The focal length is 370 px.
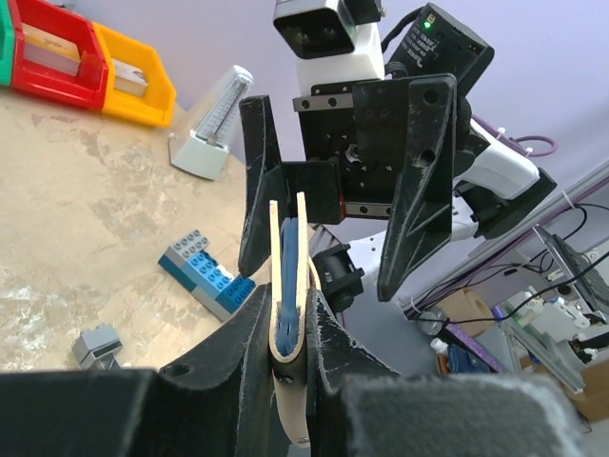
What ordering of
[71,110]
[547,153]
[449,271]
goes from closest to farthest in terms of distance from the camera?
[71,110] → [547,153] → [449,271]

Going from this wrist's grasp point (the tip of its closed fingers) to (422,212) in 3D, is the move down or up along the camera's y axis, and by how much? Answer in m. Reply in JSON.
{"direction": "up", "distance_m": 0.036}

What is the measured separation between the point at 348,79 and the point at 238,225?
0.494 meters

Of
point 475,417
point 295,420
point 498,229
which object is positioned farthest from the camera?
point 498,229

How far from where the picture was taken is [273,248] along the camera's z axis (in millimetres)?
143

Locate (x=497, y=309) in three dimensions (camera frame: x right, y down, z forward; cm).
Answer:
(51.9, 21.8, 102.6)

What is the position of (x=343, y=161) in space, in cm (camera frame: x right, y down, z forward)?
(2.3, -5.1, 26.9)

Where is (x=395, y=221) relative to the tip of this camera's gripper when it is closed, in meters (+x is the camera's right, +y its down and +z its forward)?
(0.053, -0.030, 0.050)

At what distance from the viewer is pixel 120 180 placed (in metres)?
0.572

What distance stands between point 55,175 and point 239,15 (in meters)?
0.470

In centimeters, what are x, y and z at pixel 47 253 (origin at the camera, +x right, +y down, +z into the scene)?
(-30.7, 2.6, 42.8)

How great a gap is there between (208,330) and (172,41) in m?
0.633

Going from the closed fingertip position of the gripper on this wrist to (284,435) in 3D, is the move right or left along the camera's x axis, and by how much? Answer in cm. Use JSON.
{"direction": "left", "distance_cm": 2.6}

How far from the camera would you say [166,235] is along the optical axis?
56.4 centimetres

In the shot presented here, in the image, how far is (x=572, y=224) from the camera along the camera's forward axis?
0.718 metres

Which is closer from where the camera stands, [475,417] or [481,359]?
[475,417]

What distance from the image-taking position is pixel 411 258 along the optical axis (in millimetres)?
217

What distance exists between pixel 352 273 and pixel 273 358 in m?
0.437

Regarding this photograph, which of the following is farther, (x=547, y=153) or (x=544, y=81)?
(x=547, y=153)

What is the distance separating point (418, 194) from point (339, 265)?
0.359 meters

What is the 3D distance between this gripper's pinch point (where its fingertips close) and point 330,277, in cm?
40.3

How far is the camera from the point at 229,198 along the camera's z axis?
2.403 ft

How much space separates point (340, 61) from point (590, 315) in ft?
4.822

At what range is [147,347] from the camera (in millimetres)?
436

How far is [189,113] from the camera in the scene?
0.695m

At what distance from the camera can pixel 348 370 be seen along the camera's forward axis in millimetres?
70

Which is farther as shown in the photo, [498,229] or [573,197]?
[573,197]
